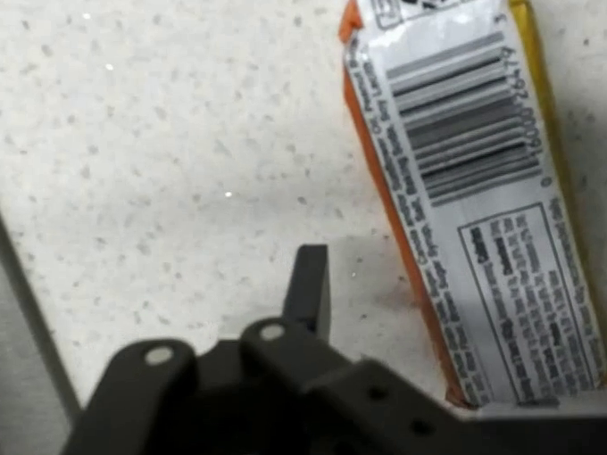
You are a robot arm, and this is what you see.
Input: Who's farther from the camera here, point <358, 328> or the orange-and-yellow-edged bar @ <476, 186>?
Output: point <358, 328>
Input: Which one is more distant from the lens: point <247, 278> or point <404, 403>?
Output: point <247, 278>
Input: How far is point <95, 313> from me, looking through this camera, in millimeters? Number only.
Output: 201
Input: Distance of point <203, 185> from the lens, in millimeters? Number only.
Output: 176
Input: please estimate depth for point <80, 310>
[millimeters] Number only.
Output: 201
